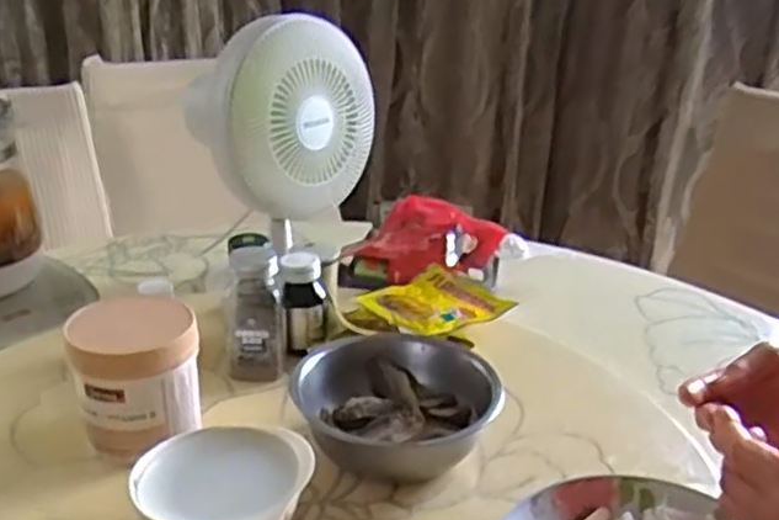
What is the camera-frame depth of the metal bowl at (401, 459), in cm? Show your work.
Edges: (290, 397), (504, 397)
Physical size across the line of sight ≈ 17.9 cm
Apparent size = 504 − 290 = 214 px
Focal length ≈ 830 px
Distance = focal length × physical size / apparent size = 830 × 17.9 / 214 = 69.4 cm
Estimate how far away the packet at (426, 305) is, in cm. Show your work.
Edges: (357, 298), (515, 306)
Physical size across the line of sight ≈ 16.5 cm
Apparent size = √((515 − 357)² + (306 − 298)²) = 158 px
Distance = focal length × physical size / apparent size = 830 × 16.5 / 158 = 86.7 cm
